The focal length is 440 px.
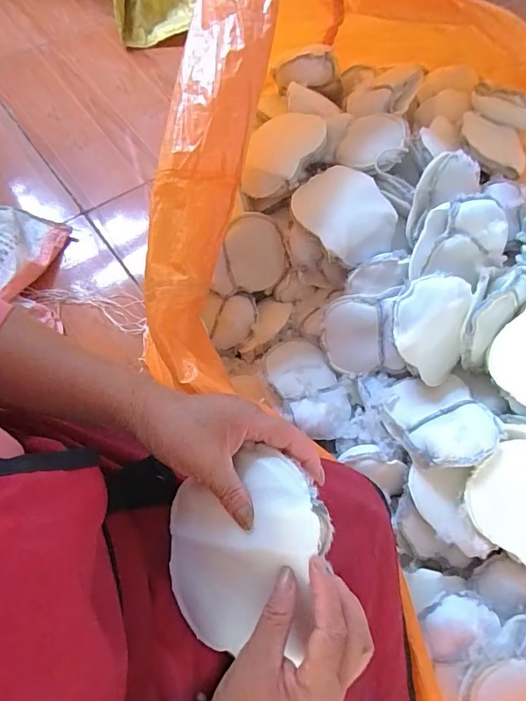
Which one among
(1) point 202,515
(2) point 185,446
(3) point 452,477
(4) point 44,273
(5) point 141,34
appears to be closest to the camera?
(2) point 185,446

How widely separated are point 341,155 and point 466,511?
603 mm

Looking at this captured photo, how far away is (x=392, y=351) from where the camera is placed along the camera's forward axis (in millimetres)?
702

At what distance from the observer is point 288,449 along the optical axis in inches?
13.74

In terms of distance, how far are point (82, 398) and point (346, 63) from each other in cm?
95.0

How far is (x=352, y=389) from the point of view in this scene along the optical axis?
75.3cm

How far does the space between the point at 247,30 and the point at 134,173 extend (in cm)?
57.2

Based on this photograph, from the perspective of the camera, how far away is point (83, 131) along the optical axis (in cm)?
115.8

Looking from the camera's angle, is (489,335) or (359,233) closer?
(489,335)

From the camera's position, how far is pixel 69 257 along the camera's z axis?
1.00m

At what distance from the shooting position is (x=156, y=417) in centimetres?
33.1

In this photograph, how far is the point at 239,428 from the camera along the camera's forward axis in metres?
0.34

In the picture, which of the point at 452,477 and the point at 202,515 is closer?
the point at 202,515

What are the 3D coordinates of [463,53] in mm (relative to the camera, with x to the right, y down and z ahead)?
(412, -608, 897)

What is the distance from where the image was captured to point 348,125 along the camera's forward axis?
2.580ft

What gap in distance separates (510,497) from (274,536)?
43.5cm

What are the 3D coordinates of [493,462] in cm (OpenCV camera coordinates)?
(32.3, 15.7, 60.9)

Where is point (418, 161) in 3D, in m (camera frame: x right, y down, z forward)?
(0.278, -0.337, 0.784)

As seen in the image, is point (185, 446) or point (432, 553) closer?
point (185, 446)

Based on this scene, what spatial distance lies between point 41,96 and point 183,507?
122.3 cm

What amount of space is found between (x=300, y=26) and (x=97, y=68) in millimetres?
783

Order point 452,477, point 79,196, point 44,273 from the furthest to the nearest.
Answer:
point 79,196
point 44,273
point 452,477

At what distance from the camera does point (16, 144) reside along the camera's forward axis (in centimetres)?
110.0
